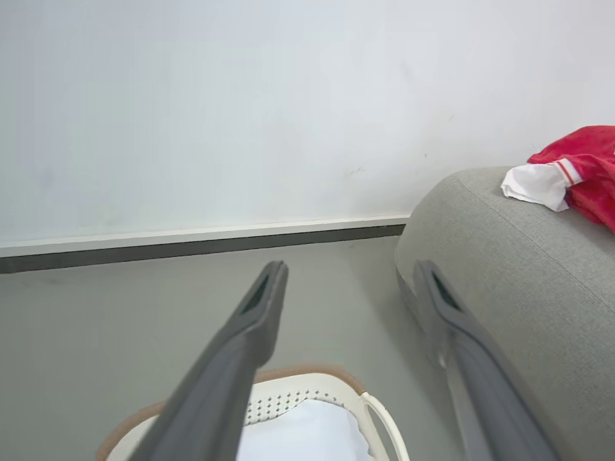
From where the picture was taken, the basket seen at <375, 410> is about 35.6 cm away.
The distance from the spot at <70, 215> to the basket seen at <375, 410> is 62.5 cm.
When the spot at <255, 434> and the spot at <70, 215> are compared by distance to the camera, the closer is the spot at <255, 434>.
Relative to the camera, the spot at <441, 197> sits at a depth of 53.6 cm.
